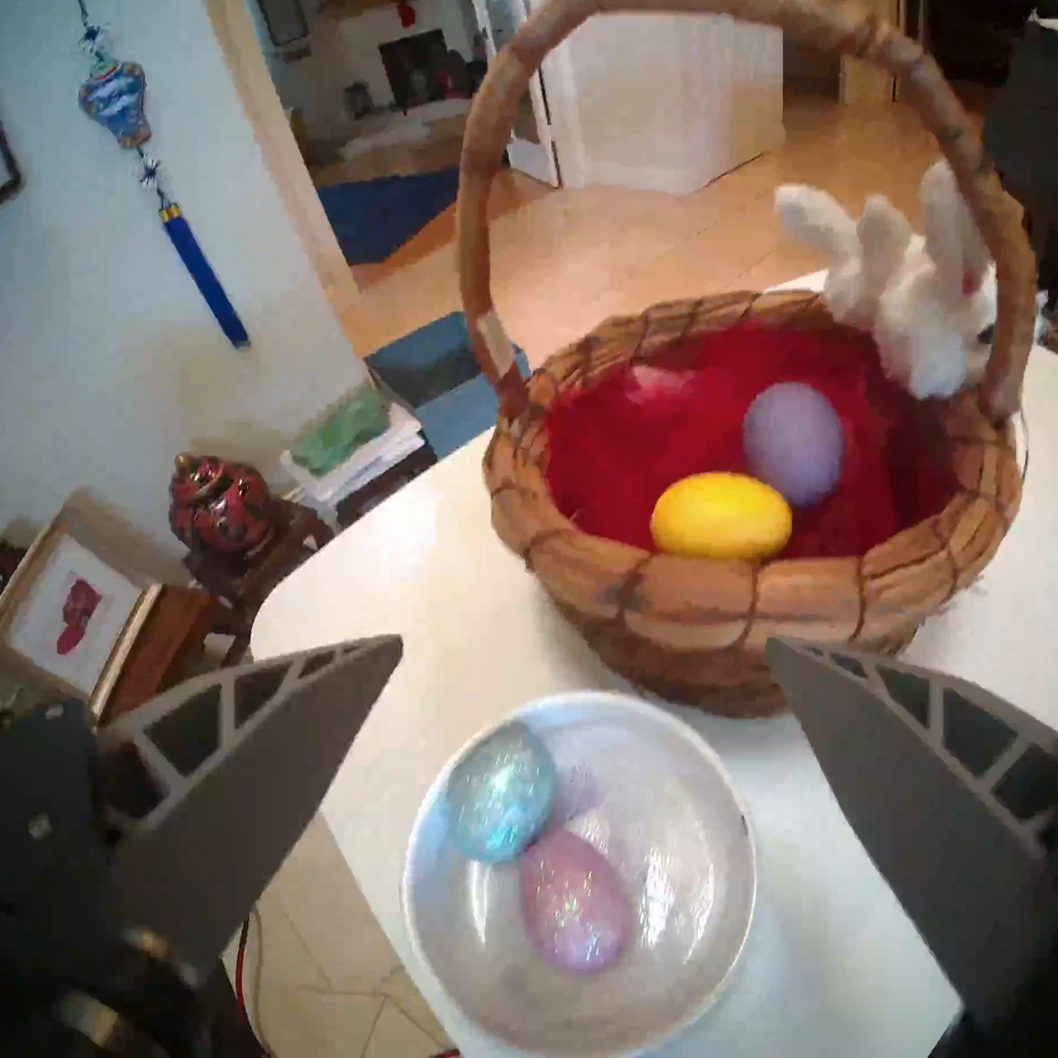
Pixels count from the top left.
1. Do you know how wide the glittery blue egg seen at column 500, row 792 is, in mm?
Approx. 52mm
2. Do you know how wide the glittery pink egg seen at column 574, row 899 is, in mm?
Approx. 51mm
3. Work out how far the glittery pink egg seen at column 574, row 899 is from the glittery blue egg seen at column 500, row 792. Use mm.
Approx. 48mm
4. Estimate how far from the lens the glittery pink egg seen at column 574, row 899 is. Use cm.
Approx. 18.7cm
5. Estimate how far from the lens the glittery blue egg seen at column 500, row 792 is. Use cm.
Approx. 21.3cm
